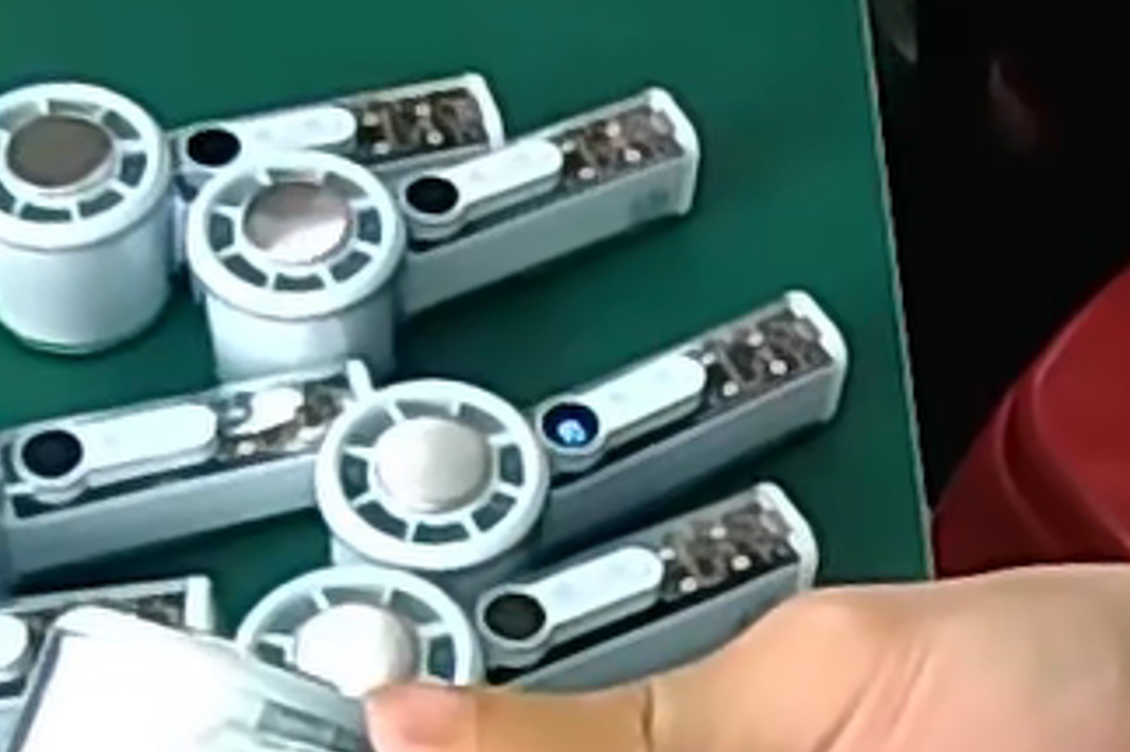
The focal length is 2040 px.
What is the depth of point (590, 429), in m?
0.533
